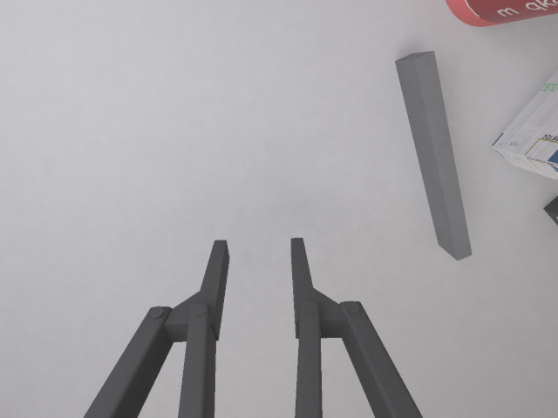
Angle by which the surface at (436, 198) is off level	90 degrees
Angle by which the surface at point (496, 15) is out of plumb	0 degrees
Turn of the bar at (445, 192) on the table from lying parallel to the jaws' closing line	69 degrees
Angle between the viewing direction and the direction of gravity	24 degrees
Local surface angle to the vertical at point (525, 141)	0 degrees
